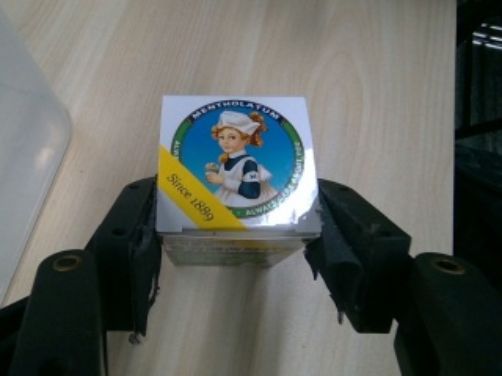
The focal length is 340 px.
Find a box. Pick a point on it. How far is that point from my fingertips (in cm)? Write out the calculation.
Where the fingertips would meet: at (234, 210), depth ≈ 11.4 cm
Box: at (239, 218), depth ≈ 8.0 cm
Forward = object depth − fingertip depth = 8.0 − 11.4 = -3.4 cm
Right of the fingertips ≈ -0.2 cm
Down from the fingertips ≈ 0.0 cm
Distance = √(forward² + right² + down²) = √((-3.4)² + (-0.2)² + 0.0²) = 3.4 cm
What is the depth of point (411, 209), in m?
0.162
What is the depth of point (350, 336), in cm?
14.3
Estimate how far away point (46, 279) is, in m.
0.064
